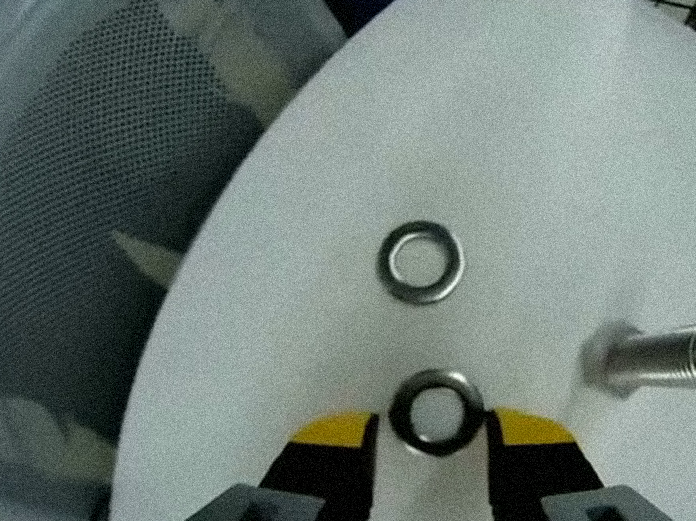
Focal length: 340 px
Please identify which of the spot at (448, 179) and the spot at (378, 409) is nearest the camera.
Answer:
the spot at (378, 409)
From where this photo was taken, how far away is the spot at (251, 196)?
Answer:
0.170 m
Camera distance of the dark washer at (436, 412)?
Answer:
0.117 m
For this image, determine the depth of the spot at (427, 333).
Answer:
0.127 m
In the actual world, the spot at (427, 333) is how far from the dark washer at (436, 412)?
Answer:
0.032 m
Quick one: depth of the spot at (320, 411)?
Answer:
0.129 m
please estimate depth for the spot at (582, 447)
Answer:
0.096 m
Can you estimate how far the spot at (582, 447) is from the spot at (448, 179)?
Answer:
0.133 m
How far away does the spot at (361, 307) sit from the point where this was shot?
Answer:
0.137 m
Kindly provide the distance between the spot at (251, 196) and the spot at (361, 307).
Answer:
0.084 m
